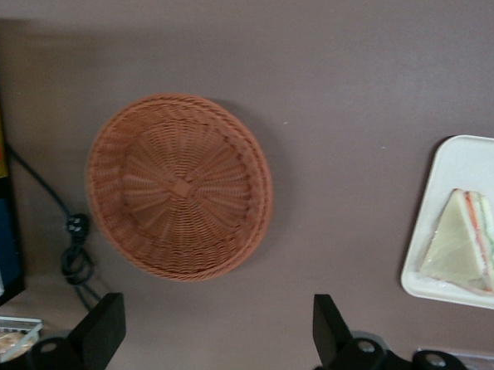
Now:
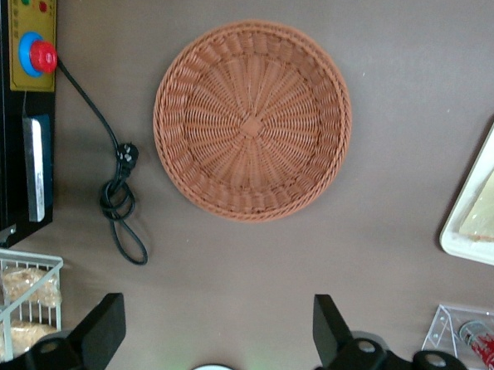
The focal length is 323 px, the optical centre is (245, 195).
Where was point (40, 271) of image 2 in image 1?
[20, 335]
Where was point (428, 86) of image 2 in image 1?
[356, 126]
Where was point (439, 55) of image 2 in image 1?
[360, 93]
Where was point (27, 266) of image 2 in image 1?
[10, 331]
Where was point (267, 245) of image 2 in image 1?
[223, 298]
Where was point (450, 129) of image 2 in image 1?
[389, 165]
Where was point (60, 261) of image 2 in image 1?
[38, 323]
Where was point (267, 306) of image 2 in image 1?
[235, 357]
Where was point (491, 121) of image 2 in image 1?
[434, 152]
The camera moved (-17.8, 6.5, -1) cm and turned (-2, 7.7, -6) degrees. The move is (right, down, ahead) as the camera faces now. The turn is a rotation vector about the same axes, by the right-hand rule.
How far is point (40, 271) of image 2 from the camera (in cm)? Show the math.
Same point in image 1: (20, 335)
Lens distortion: small
With the camera's turn undone = (20, 335) rotated by (2, -7.7, 6) degrees = (-63, 308)
Parallax in x = -63 - 40 = -103 px
Pixels from centre = -63 - 245 = -308 px
Depth = (focal length · move right - pixels from centre · move ahead) / parallax = (323 · (-17.8) - (-308) · (-1)) / (-103) = (-5749.4 - 308) / (-103) = -6057.4 / (-103) = 58.8 cm
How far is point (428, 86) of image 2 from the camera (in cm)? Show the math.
Same point in image 1: (356, 126)
Lens distortion: small
With the camera's turn undone = (356, 126) rotated by (2, -7.7, 6) degrees = (317, 126)
Parallax in x = 317 - 428 = -111 px
Pixels from centre = 317 - 245 = 72 px
Depth = (focal length · move right - pixels from centre · move ahead) / parallax = (323 · (-17.8) - 72 · (-1)) / (-111) = (-5749.4 - (-72)) / (-111) = -5677.4 / (-111) = 51.1 cm
